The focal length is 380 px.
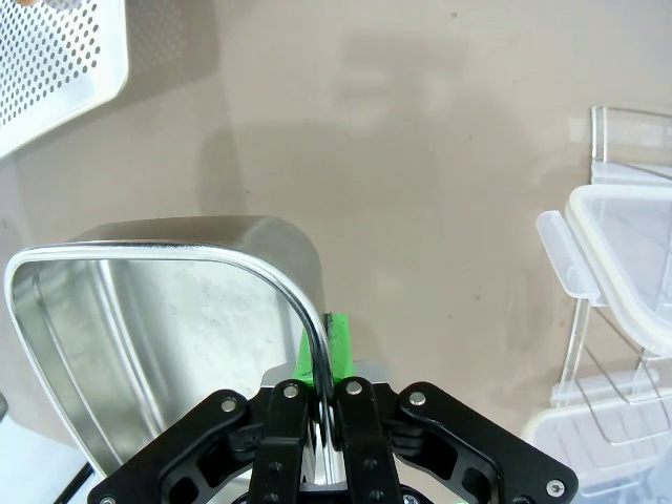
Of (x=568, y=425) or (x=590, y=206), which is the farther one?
(x=568, y=425)

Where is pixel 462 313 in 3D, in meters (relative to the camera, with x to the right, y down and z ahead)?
(0.093, 0.042, 0.280)

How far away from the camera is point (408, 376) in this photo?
30.2 cm

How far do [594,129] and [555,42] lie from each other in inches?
2.75

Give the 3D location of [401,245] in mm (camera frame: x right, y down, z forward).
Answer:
(44, -10, 271)

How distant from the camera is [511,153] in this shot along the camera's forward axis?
24.1 cm

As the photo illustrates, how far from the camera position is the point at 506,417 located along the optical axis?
303mm

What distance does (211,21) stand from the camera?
0.781 feet

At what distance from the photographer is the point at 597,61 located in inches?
8.26

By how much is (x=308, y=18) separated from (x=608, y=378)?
0.39 metres

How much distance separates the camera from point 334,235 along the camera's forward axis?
0.28 m

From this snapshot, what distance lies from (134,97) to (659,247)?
45.5cm

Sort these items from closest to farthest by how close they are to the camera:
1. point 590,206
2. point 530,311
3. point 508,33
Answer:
point 508,33 → point 590,206 → point 530,311

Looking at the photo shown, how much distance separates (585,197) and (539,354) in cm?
13.2

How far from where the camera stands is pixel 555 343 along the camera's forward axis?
27.7 cm

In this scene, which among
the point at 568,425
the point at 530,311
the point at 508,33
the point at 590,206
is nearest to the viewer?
the point at 508,33

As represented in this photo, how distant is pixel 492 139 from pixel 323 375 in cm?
20.6

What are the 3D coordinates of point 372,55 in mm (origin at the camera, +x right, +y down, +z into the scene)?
(22, -139, 234)

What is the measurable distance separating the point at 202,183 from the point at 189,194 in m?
0.01

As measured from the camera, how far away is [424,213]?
0.26 metres

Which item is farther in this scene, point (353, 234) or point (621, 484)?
point (621, 484)

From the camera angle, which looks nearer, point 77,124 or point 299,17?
point 299,17

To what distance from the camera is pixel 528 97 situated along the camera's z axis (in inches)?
8.97
